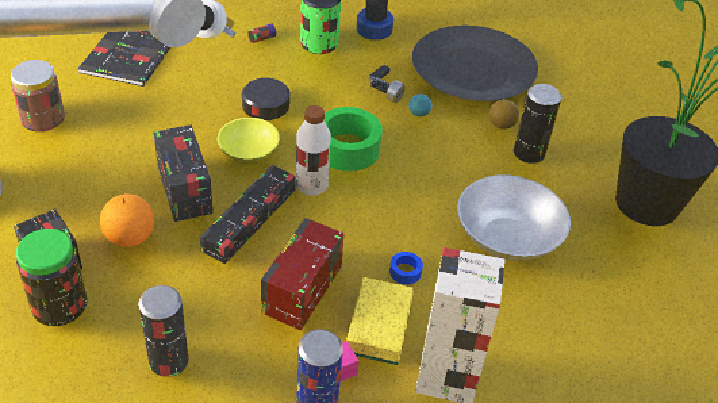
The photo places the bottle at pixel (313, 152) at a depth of 1.35m.
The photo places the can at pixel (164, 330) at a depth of 1.09m.
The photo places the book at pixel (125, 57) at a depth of 1.62m.
